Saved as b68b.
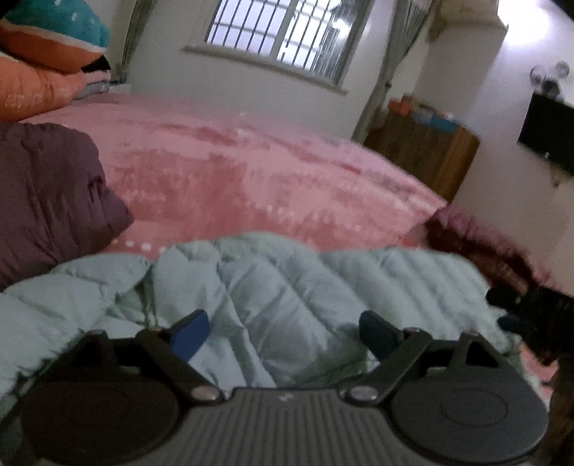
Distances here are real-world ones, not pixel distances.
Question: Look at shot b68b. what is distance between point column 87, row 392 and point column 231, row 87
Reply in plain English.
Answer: The distance of point column 87, row 392 from point column 231, row 87 is about 2.41 meters.

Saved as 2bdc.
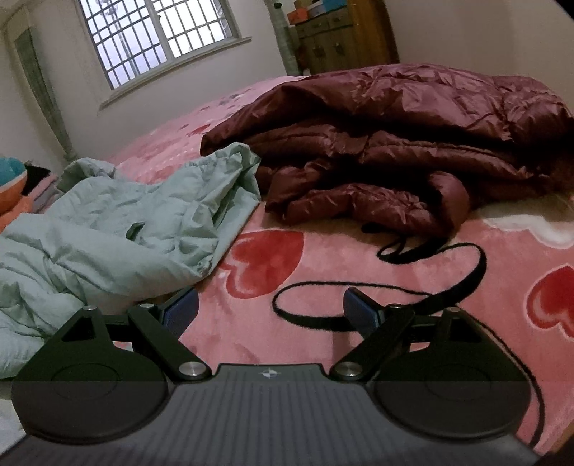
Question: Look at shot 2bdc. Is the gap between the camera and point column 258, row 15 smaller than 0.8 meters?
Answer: nope

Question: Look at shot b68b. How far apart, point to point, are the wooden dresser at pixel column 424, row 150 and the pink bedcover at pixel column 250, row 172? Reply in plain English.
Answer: A straight line from the wooden dresser at pixel column 424, row 150 to the pink bedcover at pixel column 250, row 172 would be 1.84 meters long.

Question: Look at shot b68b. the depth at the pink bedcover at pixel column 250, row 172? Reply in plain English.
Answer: The z-distance from the camera to the pink bedcover at pixel column 250, row 172 is 0.48 meters.

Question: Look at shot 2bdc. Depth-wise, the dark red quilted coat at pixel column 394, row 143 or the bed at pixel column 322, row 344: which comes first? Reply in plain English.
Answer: For the dark red quilted coat at pixel column 394, row 143 versus the bed at pixel column 322, row 344, closer to the camera is the bed.

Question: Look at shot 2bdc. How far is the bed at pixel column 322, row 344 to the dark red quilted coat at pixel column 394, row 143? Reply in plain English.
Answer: Between the bed at pixel column 322, row 344 and the dark red quilted coat at pixel column 394, row 143, the distance is 0.16 meters.

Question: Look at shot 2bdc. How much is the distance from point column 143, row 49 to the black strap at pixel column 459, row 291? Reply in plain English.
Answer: Point column 143, row 49 and the black strap at pixel column 459, row 291 sit about 2.84 meters from each other.

